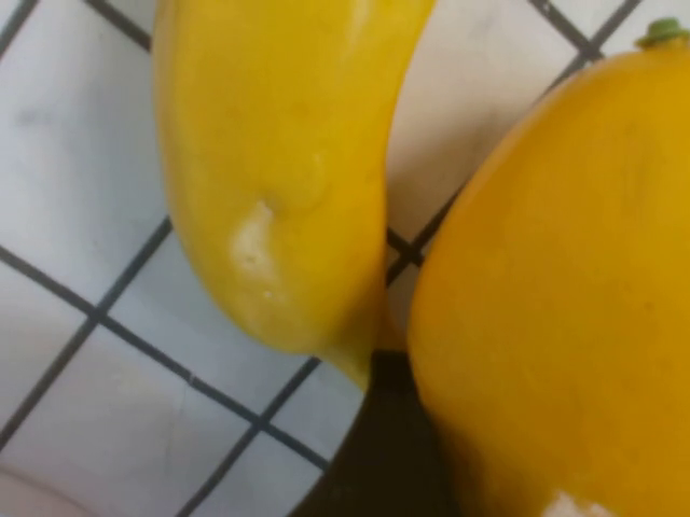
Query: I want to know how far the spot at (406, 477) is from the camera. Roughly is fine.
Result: 7cm
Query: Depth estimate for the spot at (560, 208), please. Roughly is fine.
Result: 7cm
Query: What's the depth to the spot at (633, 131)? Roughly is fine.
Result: 7cm
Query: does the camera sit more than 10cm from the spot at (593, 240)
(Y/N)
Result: N
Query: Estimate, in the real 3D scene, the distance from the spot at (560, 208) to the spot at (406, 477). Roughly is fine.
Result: 3cm
